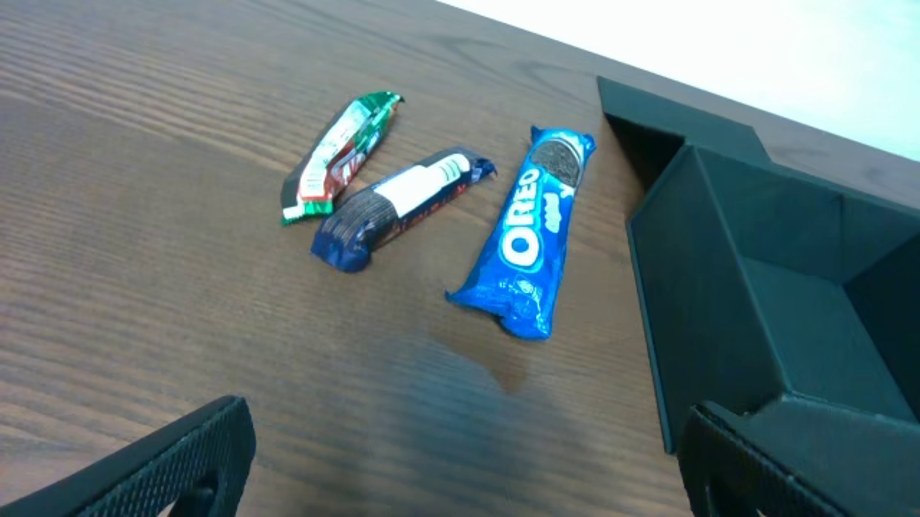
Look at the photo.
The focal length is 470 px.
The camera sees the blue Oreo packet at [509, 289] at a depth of 0.248 m.
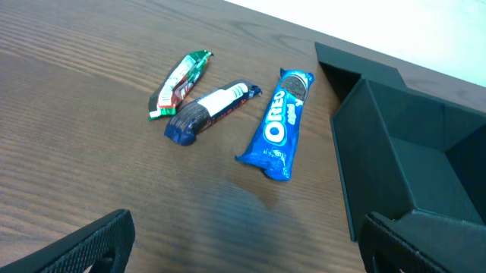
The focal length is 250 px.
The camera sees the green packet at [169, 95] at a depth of 0.270 m.
